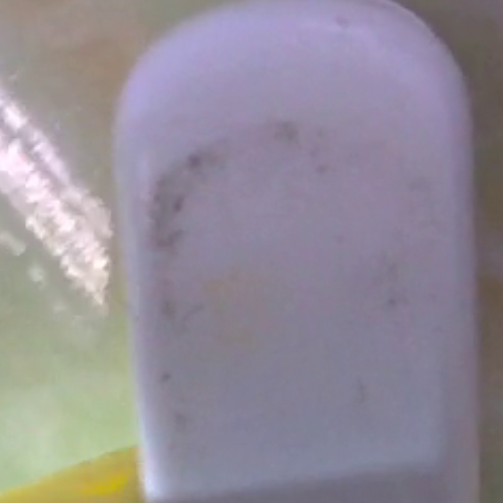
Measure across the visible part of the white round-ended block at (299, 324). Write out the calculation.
Actual size: about 3.1 cm
Opposite edges: (134, 329), (474, 319)
Apparent size = sqrt((474 - 134)^2 + (329 - 319)^2) = 340 px
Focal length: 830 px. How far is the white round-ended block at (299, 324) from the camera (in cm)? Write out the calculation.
Distance from the camera = focal length * actual size / apparent size = 830 * 3.1 / 340 = 7.6 cm
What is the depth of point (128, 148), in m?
0.072
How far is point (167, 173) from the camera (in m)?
0.071
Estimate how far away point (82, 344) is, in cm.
10.4
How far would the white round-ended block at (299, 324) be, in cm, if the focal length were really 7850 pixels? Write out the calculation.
Distance from the camera = focal length * actual size / apparent size = 7850 * 3.1 / 340 = 71.6 cm
